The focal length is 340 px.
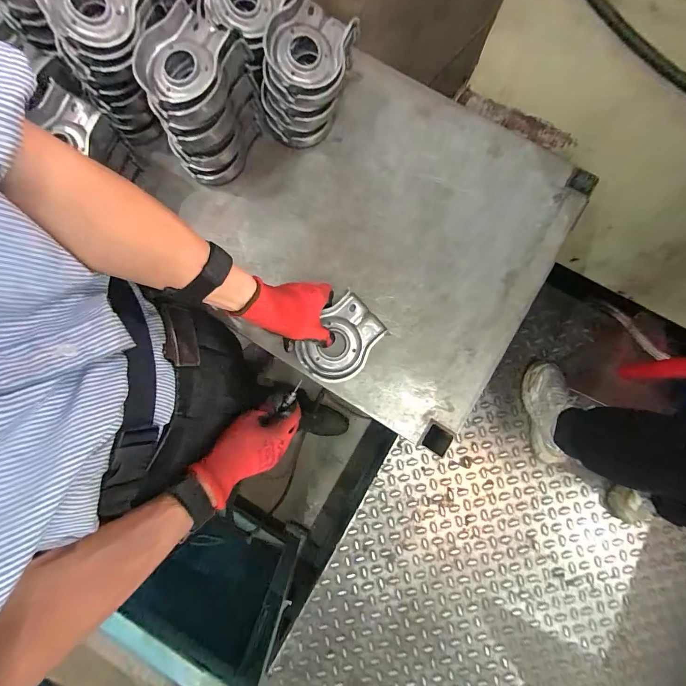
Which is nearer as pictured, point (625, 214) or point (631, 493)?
point (625, 214)

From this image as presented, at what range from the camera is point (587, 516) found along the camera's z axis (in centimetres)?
88.1

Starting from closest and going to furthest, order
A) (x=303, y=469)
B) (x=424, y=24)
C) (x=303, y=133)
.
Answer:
1. (x=303, y=133)
2. (x=303, y=469)
3. (x=424, y=24)

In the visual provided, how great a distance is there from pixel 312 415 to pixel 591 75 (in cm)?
105.0

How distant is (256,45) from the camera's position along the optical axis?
1.482ft

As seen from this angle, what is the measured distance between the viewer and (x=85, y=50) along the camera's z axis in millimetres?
409

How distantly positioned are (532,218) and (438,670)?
3.385 feet

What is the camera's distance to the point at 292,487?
113.6 centimetres

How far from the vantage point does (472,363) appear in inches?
19.42

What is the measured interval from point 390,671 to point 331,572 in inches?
9.96

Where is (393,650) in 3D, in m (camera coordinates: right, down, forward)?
(0.122, 0.751, 0.831)

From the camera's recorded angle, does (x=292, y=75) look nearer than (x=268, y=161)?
Yes

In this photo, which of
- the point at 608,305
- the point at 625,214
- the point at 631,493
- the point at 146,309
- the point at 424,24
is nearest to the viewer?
the point at 146,309

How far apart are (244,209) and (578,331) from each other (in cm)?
93.1

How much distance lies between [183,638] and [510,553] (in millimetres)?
755

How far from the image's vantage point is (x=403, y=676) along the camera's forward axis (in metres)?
0.819

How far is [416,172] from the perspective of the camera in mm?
532

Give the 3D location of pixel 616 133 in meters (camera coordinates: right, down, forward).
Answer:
(0.411, -0.316, 0.512)

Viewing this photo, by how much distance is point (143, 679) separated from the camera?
2.988 feet

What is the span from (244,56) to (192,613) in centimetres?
92.5

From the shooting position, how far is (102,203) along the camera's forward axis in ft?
0.784

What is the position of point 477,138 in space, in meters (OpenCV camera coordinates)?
(0.215, -0.328, 0.541)

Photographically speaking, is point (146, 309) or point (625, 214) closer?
point (146, 309)
